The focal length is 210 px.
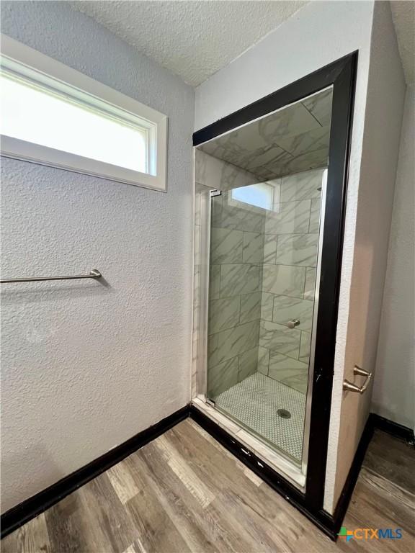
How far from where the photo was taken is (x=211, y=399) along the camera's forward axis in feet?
5.65

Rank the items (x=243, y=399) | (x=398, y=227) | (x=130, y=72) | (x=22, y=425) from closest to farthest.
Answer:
(x=22, y=425) < (x=130, y=72) < (x=398, y=227) < (x=243, y=399)

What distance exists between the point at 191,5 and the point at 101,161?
30.4 inches

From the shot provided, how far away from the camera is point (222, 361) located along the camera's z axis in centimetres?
191

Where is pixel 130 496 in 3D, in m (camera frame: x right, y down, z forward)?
(-0.39, 1.12, 1.09)

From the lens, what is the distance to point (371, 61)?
31.2 inches

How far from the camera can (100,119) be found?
3.79 feet

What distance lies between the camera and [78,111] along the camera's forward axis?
3.56ft

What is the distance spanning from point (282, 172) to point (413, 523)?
2.28m

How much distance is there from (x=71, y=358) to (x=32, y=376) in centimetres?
16

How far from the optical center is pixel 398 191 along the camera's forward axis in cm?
145

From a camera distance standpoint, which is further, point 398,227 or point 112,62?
point 398,227

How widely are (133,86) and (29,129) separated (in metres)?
0.59

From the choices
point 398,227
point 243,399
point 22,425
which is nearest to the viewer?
point 22,425

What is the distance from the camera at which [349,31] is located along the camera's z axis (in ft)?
2.68

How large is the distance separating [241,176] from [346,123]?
1.11 metres

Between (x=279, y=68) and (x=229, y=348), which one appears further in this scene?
(x=229, y=348)

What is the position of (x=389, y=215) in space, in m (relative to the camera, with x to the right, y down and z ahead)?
(1.18, -0.40, 1.39)

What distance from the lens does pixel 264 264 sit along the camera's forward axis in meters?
2.13

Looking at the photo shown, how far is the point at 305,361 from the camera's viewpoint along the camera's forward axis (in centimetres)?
188

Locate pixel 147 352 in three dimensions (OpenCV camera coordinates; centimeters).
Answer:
(-38, 48, 136)

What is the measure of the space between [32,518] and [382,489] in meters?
1.76
